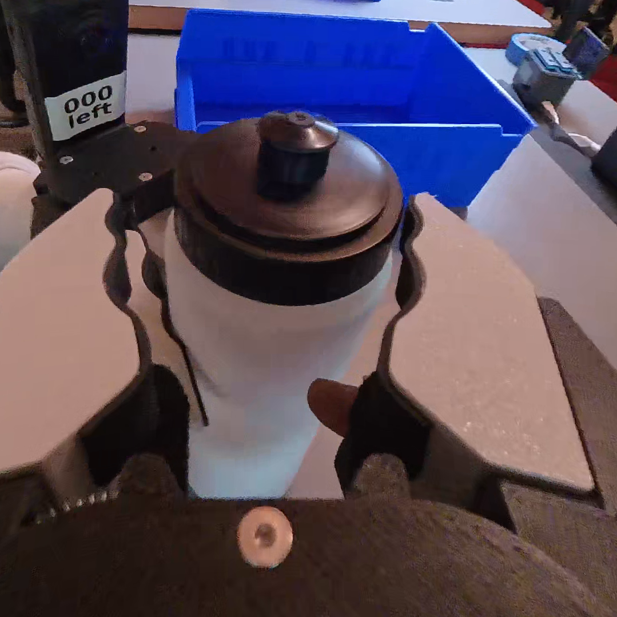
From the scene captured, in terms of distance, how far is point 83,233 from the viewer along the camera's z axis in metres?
0.10

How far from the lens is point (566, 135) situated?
56.6 centimetres

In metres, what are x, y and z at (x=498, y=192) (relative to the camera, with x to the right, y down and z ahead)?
(0.196, -0.125, 0.486)

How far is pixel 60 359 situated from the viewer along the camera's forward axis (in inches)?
2.90

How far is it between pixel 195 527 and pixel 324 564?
14 mm

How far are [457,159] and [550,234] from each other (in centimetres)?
13.4

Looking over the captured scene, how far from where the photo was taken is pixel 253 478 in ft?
0.72

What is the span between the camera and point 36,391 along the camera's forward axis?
6.9 centimetres

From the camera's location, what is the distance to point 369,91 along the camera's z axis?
52.8cm

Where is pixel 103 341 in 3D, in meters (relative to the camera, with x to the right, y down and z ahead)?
(-0.035, 0.005, 0.077)

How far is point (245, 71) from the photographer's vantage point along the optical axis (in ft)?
1.55

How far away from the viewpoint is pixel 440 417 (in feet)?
0.24

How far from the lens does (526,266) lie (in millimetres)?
427

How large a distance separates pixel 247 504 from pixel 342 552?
0.01 meters

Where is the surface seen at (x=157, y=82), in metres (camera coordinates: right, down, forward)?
(-0.182, -0.273, 0.501)
